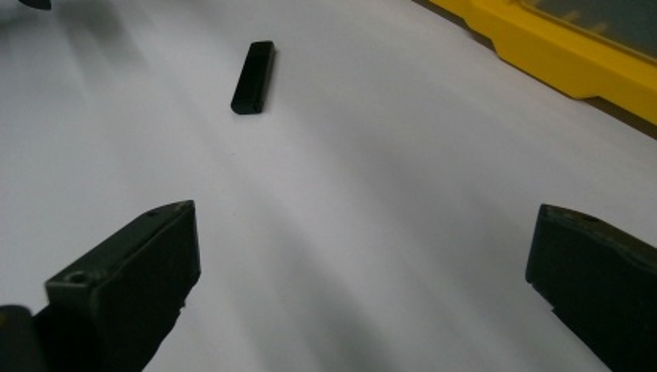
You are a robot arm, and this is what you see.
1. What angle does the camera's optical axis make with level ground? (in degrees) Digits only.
57
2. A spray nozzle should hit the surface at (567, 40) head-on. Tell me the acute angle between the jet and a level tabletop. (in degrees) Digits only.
81
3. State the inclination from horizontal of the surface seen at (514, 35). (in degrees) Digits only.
90
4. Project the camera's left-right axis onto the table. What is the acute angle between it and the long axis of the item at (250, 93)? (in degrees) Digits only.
84
